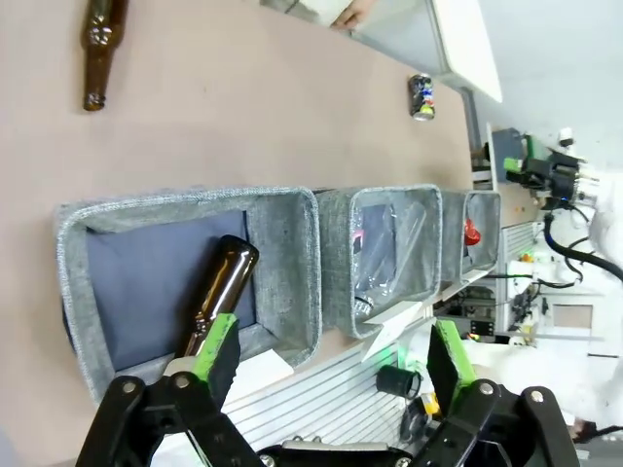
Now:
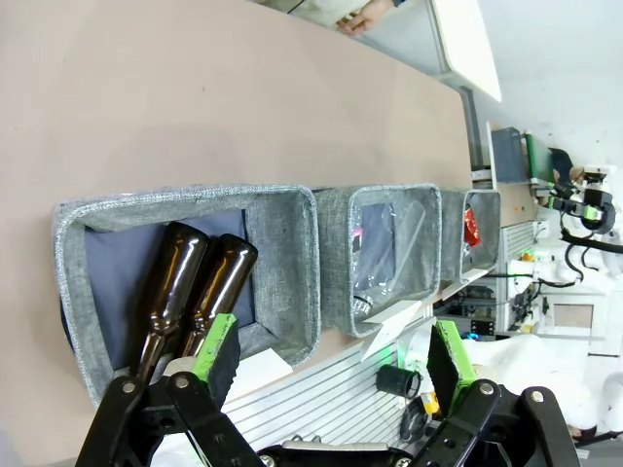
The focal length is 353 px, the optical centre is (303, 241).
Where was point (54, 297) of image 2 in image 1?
[56, 298]
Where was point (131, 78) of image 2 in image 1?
[133, 79]
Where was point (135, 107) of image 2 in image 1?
[137, 108]
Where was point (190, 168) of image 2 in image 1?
[191, 169]
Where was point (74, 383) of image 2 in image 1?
[75, 385]
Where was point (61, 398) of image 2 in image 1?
[63, 399]
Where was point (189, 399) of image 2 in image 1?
on the gripper
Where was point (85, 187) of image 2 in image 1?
[86, 188]
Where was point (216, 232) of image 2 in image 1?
[217, 233]
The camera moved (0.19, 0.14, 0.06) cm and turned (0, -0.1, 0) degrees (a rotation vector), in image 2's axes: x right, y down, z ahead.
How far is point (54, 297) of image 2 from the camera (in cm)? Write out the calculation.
Same point in image 1: (56, 298)
Lens distortion: too large to triangulate
Depth ≈ 30.3 cm
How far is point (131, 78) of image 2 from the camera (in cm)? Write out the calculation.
Same point in image 1: (133, 79)
Lens distortion: too large to triangulate
Depth ≈ 36.4 cm
